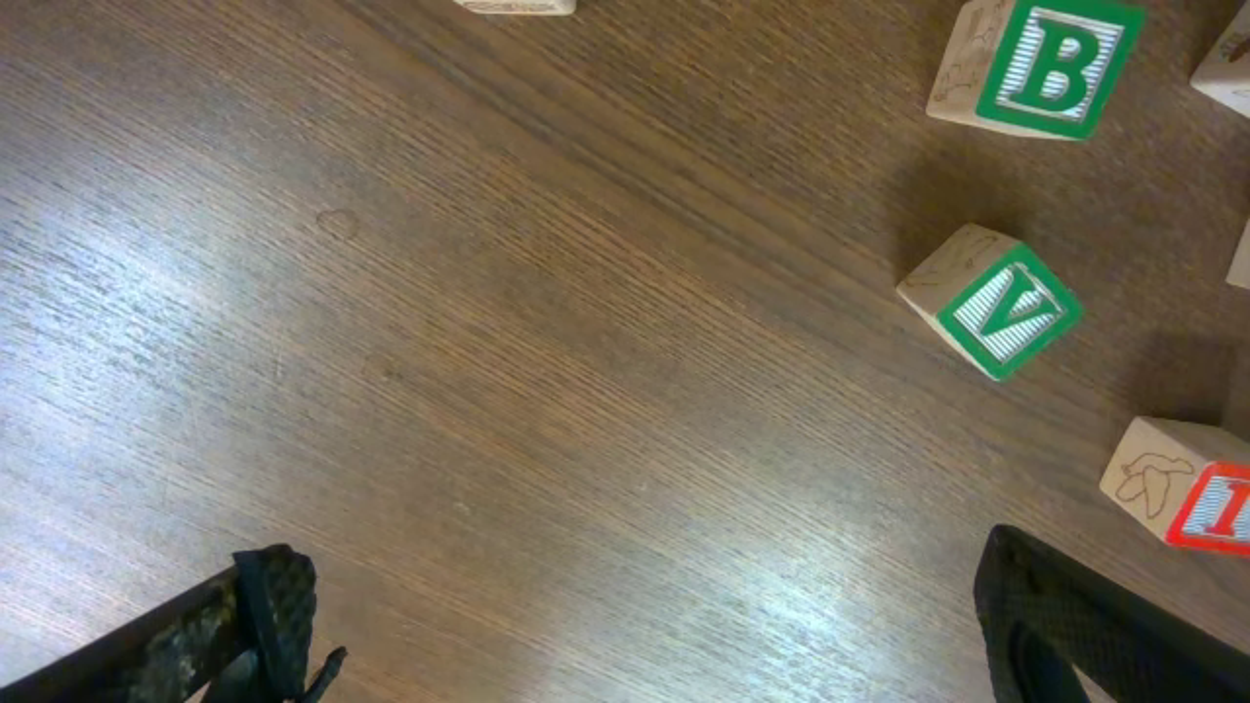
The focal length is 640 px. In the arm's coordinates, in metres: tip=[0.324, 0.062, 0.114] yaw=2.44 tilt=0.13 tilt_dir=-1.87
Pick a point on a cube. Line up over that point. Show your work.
Cube: at (983, 289)
Where the gripper would land: (643, 332)
Gap right in the image ≈ 0.092 m
Gap up in the image ≈ 0.024 m
Image right, in the arm's axes = (cos(yaw), sin(yaw)) = (cos(2.44), sin(2.44)) = (-0.764, 0.645)
Image up, in the arm's axes = (-sin(yaw), cos(yaw)) = (-0.645, -0.764)
Move = gap right × image right + gap up × image up = 0.092 × (-0.764, 0.645) + 0.024 × (-0.645, -0.764) = (-0.086, 0.041) m
Target = tip + move = (0.324, 0.062) + (-0.086, 0.041) = (0.238, 0.103) m
Length of the move = √((-0.086)² + 0.041²) = 0.095 m
Lined up already (within 0.02 m)? 0.095 ≥ 0.02, so no
